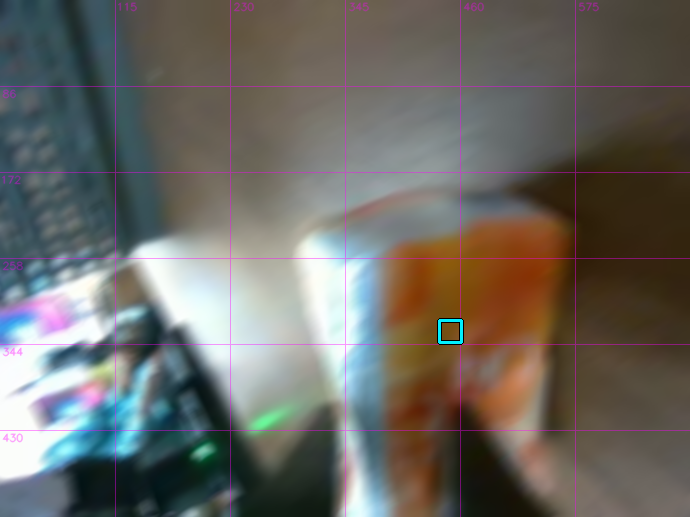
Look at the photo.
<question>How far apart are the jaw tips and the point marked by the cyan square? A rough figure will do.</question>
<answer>about 3cm</answer>
